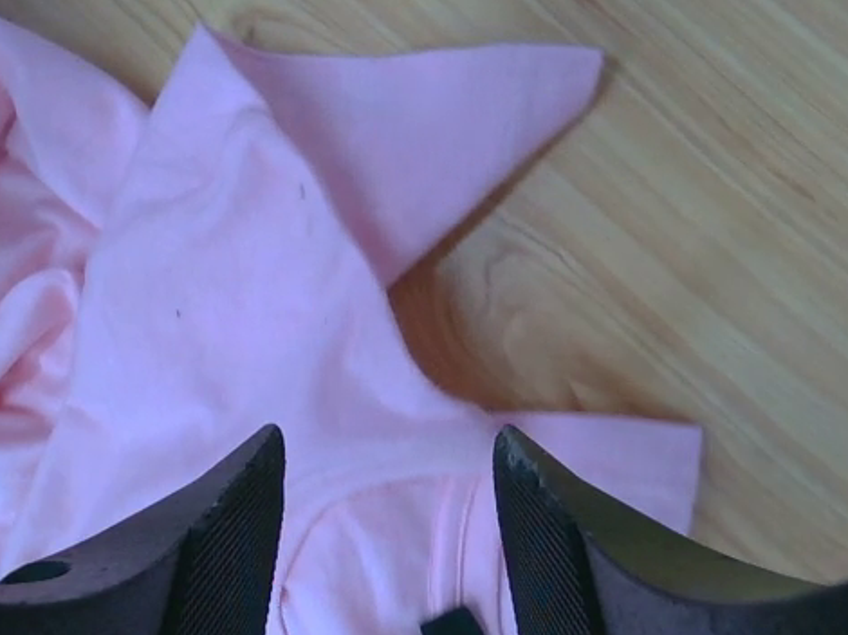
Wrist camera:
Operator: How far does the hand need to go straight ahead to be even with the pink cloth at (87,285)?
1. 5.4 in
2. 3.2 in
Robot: 2
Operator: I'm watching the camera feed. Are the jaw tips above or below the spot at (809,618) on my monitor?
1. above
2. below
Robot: 1
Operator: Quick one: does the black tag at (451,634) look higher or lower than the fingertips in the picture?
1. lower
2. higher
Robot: 1
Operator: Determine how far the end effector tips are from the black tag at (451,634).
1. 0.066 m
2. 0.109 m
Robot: 2
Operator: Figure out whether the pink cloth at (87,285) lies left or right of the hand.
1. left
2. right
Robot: 1
